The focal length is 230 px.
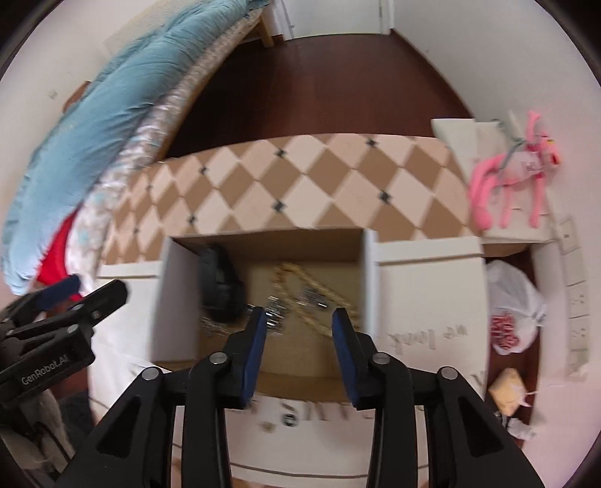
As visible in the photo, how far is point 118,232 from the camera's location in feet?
1.043

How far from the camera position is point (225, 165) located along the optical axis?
304mm

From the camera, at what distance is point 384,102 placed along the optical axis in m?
0.899

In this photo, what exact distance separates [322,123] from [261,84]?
609 mm

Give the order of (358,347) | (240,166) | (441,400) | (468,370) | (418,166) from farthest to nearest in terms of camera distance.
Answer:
(240,166), (418,166), (468,370), (358,347), (441,400)

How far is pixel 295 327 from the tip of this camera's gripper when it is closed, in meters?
0.091

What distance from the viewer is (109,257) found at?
0.305 m

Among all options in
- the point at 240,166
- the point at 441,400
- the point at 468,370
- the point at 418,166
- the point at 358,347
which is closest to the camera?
the point at 441,400

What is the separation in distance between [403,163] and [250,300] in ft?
0.787

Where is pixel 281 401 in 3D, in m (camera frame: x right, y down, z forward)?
(-0.017, 0.143, 0.194)

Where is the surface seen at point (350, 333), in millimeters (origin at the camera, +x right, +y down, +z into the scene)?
(22, 33, 93)

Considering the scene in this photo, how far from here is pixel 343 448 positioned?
6.51 inches

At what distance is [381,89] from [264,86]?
680mm

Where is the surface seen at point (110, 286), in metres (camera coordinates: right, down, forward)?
(-0.124, 0.020, 0.115)

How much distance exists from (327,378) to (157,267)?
9.91 inches

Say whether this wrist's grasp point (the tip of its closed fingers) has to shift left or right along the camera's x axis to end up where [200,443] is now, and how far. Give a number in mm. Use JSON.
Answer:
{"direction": "left", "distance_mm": 26}

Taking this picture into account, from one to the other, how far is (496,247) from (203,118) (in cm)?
150.2

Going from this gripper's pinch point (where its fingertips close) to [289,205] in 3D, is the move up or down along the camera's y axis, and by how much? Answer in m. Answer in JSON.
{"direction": "up", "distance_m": 0.093}

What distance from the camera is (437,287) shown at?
200mm

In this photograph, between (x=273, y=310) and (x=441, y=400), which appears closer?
(x=441, y=400)

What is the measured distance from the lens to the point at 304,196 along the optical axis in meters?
0.260

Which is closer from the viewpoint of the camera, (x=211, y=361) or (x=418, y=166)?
(x=211, y=361)

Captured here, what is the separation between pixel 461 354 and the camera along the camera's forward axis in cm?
17.2

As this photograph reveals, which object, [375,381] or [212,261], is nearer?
[375,381]

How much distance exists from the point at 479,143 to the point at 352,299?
0.700 meters

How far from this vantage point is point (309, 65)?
1.126 metres

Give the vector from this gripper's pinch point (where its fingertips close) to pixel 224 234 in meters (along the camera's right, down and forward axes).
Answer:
(-0.061, -0.054, 0.052)
